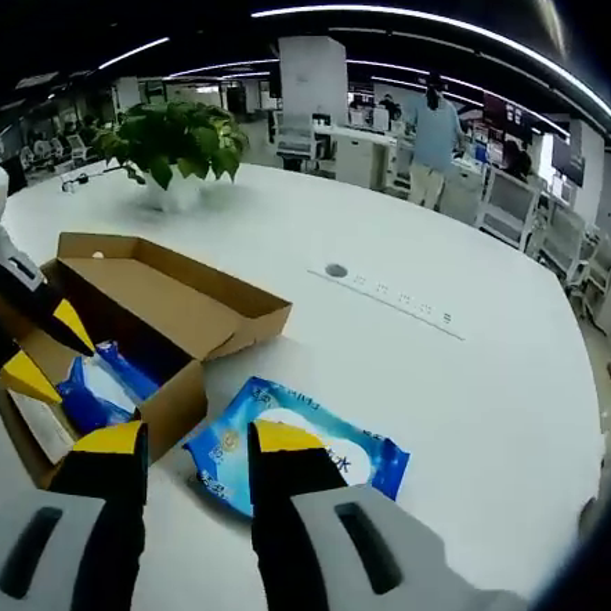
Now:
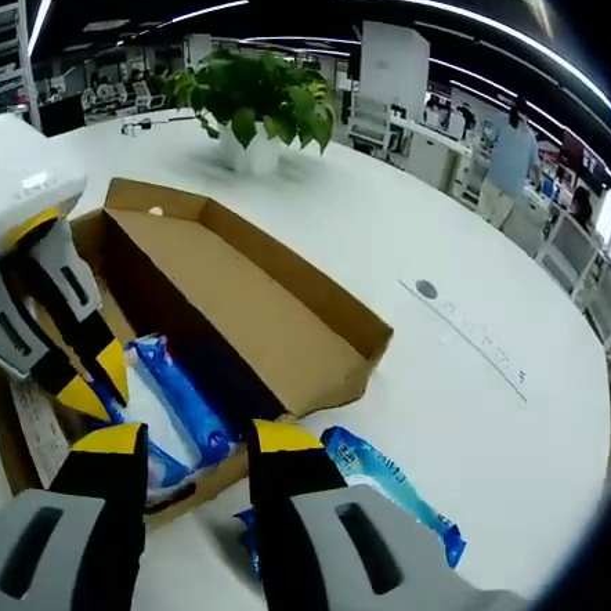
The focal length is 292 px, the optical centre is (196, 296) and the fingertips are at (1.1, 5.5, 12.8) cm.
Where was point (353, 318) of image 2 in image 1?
[252, 300]
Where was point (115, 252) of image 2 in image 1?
[73, 289]
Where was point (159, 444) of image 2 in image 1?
[119, 406]
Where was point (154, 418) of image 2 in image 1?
[112, 393]
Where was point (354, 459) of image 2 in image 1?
[270, 398]
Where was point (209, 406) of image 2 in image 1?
[151, 378]
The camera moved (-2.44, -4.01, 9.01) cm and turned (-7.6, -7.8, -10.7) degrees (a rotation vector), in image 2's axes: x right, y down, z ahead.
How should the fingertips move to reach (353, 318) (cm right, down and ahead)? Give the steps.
Same point in image 1: (252, 300)
Lens distortion: too large to triangulate
Estimated depth: about 25.2 cm
Right of the camera: about 15.1 cm
Down from the camera: about 2.1 cm
Offset = (right, down, depth) - fingertips = (15.1, 2.1, 25.2) - (1.1, 5.5, 12.8) = (14.0, -3.4, 12.4) cm
Between the fingers? no
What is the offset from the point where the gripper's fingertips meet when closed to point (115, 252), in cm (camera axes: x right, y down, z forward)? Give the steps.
Same point in image 1: (73, 289)
Lens distortion: small
Corrected for the turn = (73, 289) rotated by (7.6, 7.8, 10.7) degrees = (123, 233)
Parallax in y = 233 - 252 = -19 px
Pixels from centre = 233 - 296 = -63 px
Depth = (focal length * move down - pixels from centre * move ahead) / parallax = (292 * (-4.01) - (-63) * 9.01) / (-19) = (-1170.92 - (-567.63)) / (-19) = -603.29 / (-19) = 31.8 cm
Right of the camera: about -9.1 cm
Down from the camera: about -5.0 cm
Offset = (right, down, depth) - fingertips = (-9.1, -5.0, 31.8) - (1.1, 5.5, 12.8) = (-10.2, -10.5, 19.0) cm
Between the fingers? no
